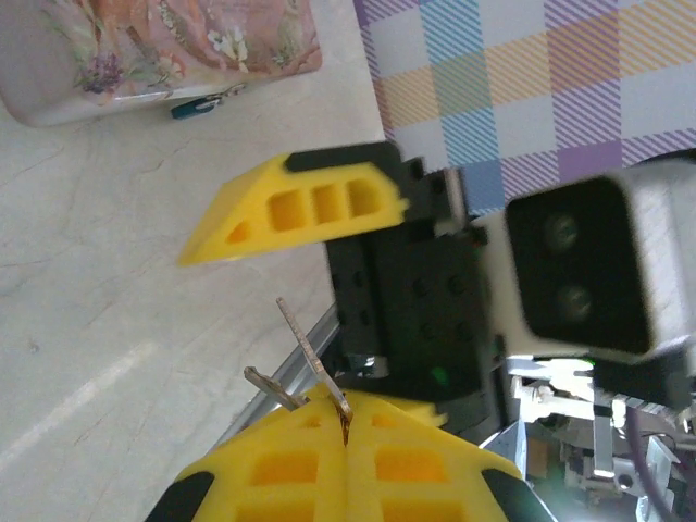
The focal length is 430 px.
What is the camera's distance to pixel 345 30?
613mm

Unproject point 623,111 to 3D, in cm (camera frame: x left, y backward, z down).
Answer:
(-41.4, -62.0, -22.2)

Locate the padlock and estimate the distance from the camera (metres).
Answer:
[204,104], 0.325 metres

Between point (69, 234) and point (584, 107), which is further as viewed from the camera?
point (584, 107)

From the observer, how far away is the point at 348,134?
0.610 meters

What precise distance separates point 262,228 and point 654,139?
719 millimetres

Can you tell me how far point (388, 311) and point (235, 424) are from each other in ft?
0.968

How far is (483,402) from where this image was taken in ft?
0.463

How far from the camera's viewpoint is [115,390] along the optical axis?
0.999ft

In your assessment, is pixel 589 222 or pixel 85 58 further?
pixel 85 58

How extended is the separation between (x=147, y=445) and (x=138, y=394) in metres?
0.041

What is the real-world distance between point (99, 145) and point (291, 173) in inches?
9.86

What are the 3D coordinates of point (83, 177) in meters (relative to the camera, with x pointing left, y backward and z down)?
(0.178, -0.291, -0.058)

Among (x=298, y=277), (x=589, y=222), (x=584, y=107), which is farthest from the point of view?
(x=584, y=107)

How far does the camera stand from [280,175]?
0.379 ft

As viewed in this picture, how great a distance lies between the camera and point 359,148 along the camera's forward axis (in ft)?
0.410

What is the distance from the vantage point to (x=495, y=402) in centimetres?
14.9

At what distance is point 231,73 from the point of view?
0.972 ft
